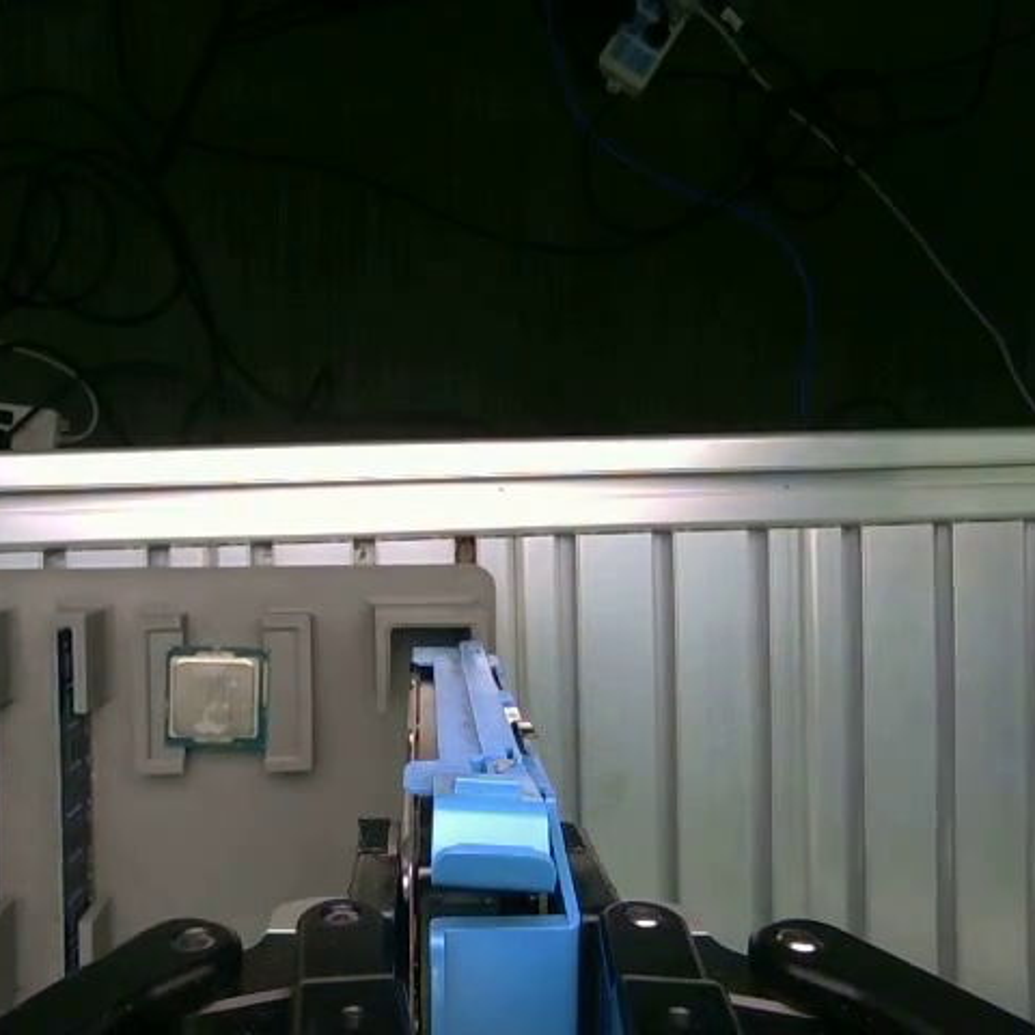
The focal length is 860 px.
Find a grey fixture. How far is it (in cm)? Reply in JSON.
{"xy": [231, 885], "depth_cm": 32.7}
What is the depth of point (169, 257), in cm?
114.5
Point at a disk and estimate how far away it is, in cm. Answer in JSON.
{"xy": [484, 829], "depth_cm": 12.4}
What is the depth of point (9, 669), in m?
0.32
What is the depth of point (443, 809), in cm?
12.9
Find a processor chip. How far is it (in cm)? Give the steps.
Pixel: (214, 699)
Opposite edges: (168, 696), (267, 699)
Span in pixels = sqrt((267 - 168)^2 + (699 - 696)^2) = 99 px
Physical span: about 3.6 cm
Depth = focal length * physical span / span in pixels = 860 * 3.6 / 99 = 31.3 cm
